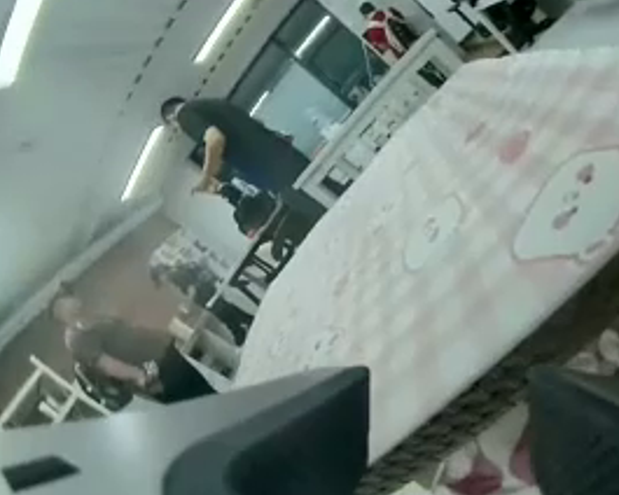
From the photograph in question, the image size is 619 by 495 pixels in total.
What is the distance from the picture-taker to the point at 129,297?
5.079 meters

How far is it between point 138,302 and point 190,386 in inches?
120.74

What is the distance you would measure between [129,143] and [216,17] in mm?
1873

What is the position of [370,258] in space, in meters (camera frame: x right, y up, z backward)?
(0.070, -0.013, -0.419)

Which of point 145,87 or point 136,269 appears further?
point 136,269

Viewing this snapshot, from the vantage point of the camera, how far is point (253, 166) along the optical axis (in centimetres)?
204.0

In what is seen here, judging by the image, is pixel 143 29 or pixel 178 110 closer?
pixel 178 110

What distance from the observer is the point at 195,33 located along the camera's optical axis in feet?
12.897

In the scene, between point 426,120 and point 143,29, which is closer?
point 426,120

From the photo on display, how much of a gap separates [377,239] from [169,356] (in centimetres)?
237.3

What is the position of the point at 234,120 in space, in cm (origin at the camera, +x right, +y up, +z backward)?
(-44.9, 70.1, -200.1)

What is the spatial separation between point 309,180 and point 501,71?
1.074 meters

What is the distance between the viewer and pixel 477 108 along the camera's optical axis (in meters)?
0.386

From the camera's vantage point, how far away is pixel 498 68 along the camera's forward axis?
0.400m

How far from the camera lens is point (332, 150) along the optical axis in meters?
1.342

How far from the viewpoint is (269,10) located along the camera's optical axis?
15.505 ft

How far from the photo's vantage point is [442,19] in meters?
3.862
